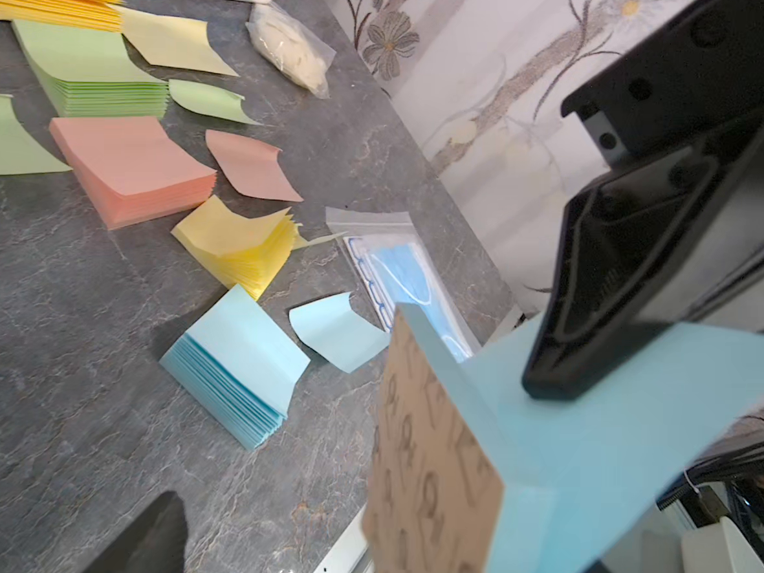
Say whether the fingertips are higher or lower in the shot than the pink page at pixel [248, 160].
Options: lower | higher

lower

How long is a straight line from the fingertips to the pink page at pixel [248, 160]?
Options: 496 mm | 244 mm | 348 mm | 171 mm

348 mm

